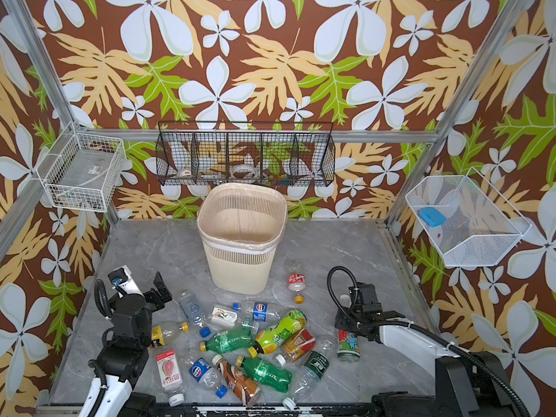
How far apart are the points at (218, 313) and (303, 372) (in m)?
0.296
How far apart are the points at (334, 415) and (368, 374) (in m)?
0.166
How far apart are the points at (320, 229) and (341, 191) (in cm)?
17.3
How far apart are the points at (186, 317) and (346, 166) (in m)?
0.779
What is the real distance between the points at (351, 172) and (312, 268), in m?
0.388
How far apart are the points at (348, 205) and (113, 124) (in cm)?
93.8
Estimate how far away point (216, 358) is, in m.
0.838
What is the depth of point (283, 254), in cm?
111.1
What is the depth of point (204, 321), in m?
0.898
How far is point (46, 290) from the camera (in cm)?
81.6
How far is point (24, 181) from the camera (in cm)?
73.2
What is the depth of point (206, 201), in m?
0.868
